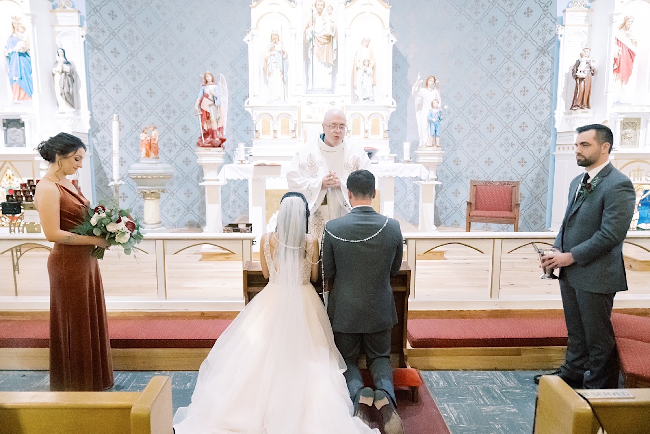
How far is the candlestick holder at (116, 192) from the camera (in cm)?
563.3
